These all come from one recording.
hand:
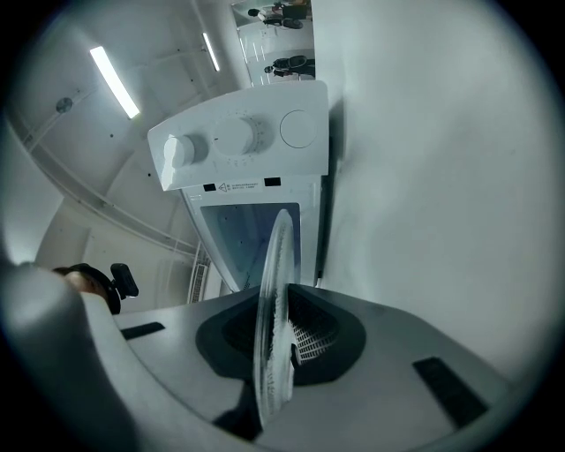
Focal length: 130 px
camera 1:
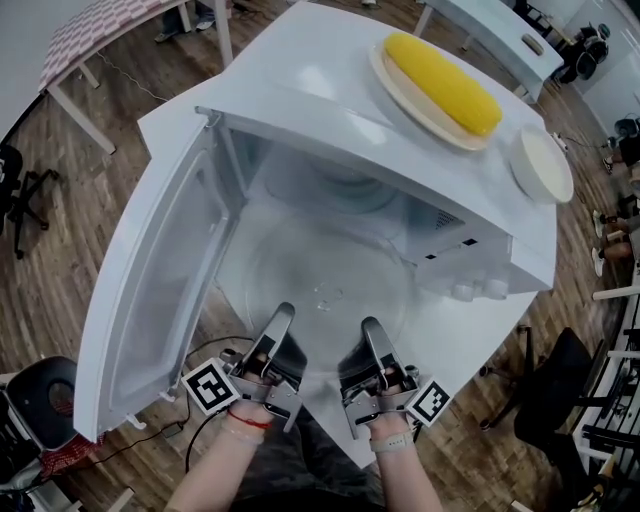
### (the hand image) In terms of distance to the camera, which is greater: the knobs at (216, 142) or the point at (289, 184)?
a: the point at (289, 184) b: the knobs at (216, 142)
a

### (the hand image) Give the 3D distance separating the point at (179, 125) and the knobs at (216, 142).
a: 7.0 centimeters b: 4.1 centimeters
a

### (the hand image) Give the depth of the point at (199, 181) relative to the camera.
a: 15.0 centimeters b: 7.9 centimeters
a

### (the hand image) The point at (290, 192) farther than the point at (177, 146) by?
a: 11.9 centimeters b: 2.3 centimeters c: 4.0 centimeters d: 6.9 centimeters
d

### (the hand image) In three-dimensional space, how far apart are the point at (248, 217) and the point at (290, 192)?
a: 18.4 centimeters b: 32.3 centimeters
b

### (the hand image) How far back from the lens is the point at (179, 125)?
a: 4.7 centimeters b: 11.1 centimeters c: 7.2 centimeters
b

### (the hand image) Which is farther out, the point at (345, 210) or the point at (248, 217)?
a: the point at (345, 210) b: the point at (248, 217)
b

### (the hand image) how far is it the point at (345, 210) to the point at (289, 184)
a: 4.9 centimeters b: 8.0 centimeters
b

